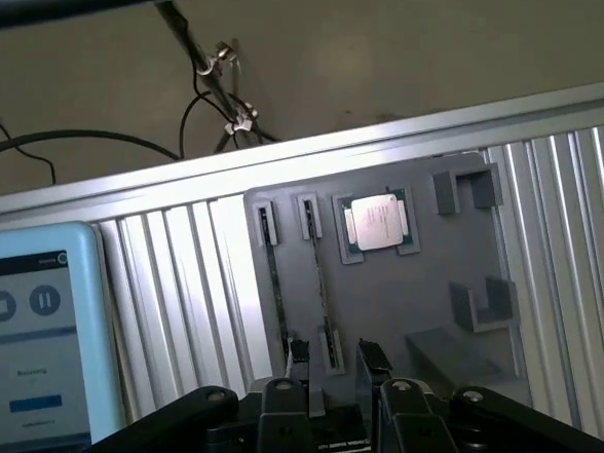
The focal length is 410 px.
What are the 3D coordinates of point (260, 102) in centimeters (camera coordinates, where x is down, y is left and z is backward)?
(-36.3, 12.1, -118.9)

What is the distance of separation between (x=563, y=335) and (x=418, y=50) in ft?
3.504

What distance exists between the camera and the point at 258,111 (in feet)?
3.907

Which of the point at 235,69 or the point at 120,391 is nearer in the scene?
the point at 120,391

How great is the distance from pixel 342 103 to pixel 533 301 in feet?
3.137

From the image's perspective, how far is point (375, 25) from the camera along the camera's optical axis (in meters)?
1.212

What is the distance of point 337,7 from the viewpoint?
121.1cm

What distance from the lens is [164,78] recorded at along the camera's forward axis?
116.5 cm

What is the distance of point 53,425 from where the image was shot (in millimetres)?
303

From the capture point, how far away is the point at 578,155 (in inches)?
13.95

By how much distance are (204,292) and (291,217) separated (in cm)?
9.8

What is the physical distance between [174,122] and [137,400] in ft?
3.144

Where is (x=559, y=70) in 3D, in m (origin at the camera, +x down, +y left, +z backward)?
(-0.472, -0.777, -1.213)

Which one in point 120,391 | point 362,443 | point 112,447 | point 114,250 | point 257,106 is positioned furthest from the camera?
point 257,106

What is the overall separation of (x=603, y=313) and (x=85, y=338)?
43.4cm

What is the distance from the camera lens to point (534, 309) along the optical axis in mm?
352

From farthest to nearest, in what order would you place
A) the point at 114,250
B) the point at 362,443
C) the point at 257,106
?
the point at 257,106 → the point at 114,250 → the point at 362,443

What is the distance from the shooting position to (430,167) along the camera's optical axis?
1.128 feet

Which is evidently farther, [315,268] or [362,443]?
[315,268]

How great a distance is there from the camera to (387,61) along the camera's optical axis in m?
1.210

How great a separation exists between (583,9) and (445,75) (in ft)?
1.546

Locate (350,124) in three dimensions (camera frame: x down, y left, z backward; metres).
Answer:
(-0.301, -0.145, -1.203)
